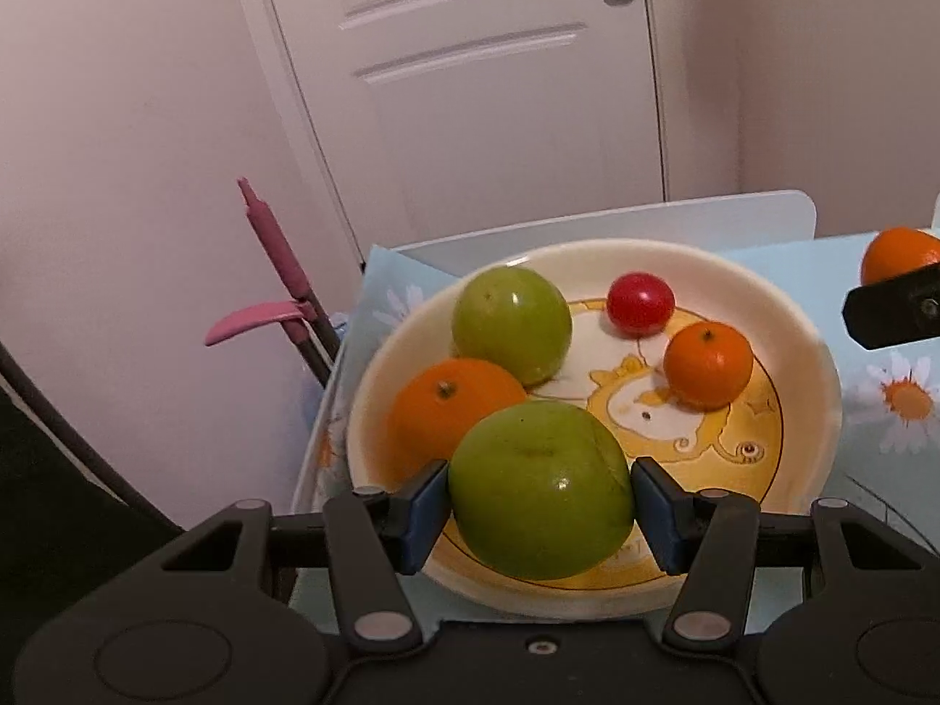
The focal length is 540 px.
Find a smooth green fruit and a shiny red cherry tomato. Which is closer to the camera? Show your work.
Smooth green fruit: at (538, 480), depth ~ 12.5 cm
Shiny red cherry tomato: at (639, 303), depth ~ 25.2 cm
Comparison: 12.5 < 25.2
Answer: smooth green fruit
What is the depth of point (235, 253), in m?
0.849
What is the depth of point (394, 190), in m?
1.178
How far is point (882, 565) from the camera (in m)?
0.076
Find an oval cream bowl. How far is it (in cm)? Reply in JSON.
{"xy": [792, 421], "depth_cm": 20.1}
